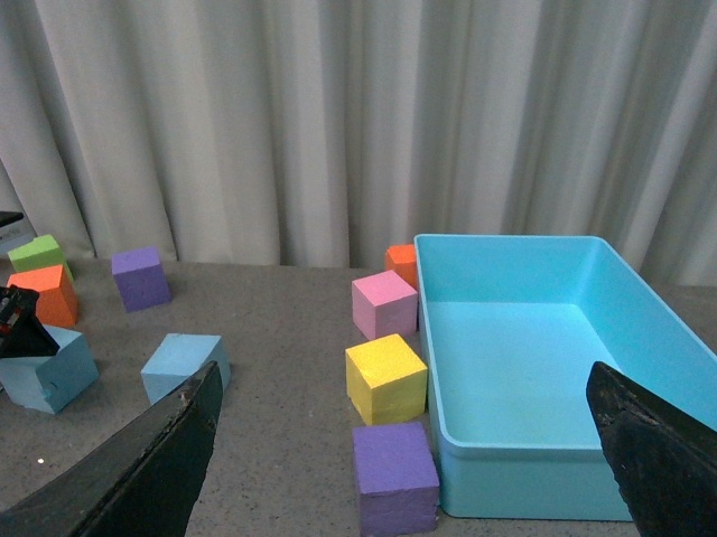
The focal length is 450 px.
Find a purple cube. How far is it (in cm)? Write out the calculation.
Pixel: (397, 478)
Opposite edges: (357, 483), (436, 475)
Size in pixels = √((436 − 357)² + (483 − 475)²) = 79 px
Physical size ≈ 5.7 cm
Depth = focal length × physical size ÷ size in pixels = 450 × 5.7 ÷ 79 = 32.5 cm
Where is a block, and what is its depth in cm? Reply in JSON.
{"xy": [40, 383], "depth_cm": 43.0}
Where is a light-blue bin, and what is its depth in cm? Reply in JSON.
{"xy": [521, 312], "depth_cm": 59.8}
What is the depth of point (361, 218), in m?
0.724
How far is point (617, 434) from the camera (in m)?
0.089
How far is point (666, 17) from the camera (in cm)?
55.1
